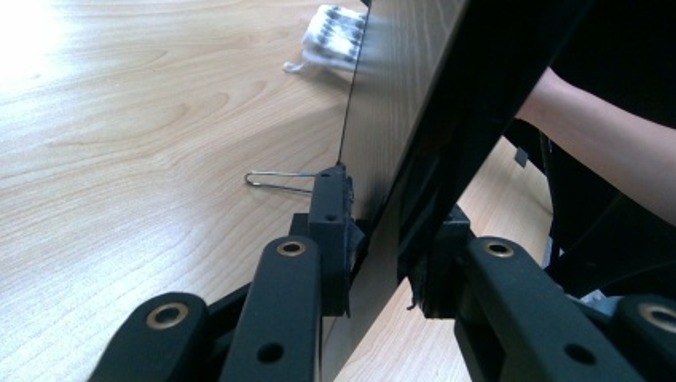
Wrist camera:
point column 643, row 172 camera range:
0.376 meters
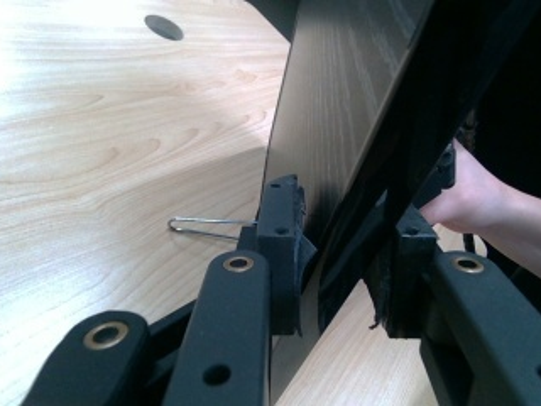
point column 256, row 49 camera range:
0.560 meters
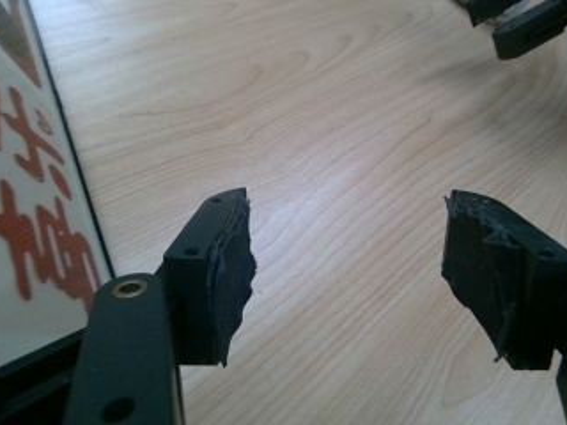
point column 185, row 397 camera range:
0.161 meters
